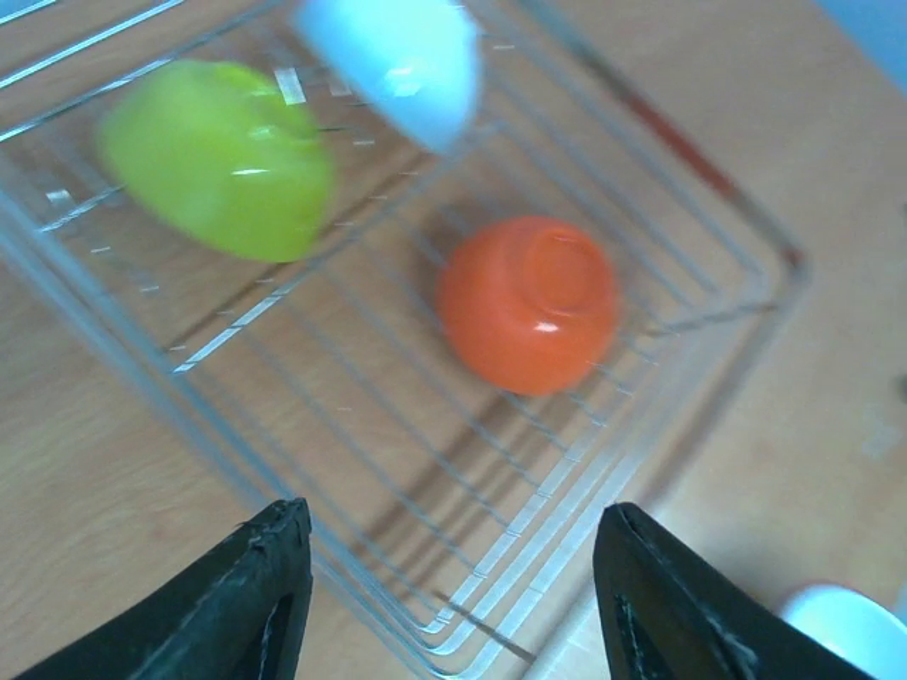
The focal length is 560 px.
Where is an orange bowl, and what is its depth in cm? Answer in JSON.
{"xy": [527, 291], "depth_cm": 30.3}
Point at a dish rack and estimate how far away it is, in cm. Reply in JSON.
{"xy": [306, 374], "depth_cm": 33.8}
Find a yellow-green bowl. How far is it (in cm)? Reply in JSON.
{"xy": [206, 145], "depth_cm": 23.7}
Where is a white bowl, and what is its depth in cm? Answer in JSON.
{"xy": [407, 53], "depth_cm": 28.6}
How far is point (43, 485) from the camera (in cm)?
28.5
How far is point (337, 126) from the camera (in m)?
0.398
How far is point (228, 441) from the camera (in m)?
0.314
